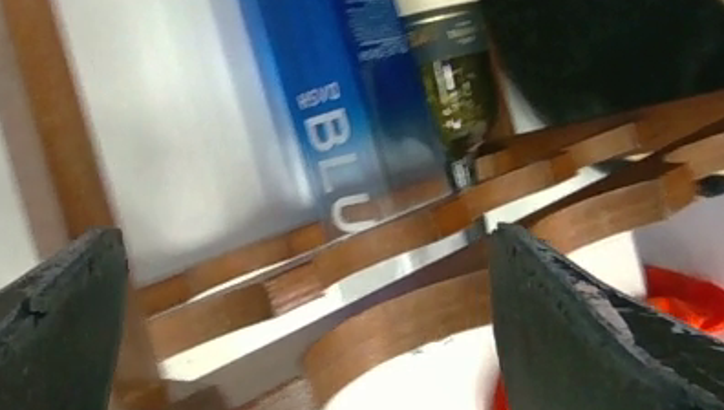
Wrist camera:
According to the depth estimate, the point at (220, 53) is 48.7 cm from the camera.
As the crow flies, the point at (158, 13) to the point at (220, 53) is 4.7 cm.
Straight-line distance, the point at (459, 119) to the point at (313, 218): 11.4 cm.
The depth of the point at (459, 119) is 51.5 cm.
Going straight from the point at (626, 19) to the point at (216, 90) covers 26.8 cm.
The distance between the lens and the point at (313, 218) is 51.1 cm.
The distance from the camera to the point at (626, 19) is 51.4 cm.
